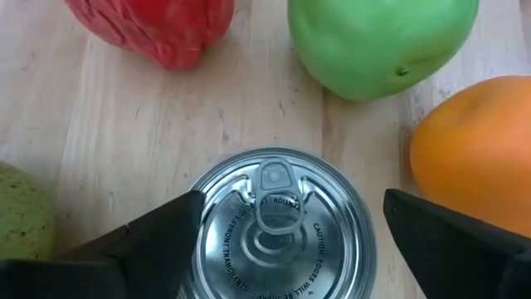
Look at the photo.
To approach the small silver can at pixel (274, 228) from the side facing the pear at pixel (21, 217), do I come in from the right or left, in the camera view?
left

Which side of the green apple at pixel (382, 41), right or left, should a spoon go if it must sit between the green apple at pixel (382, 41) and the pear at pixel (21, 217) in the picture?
left

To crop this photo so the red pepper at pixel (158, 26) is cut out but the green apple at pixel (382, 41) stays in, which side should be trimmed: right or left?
left

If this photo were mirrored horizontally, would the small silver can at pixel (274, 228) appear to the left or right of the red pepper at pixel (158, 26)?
left

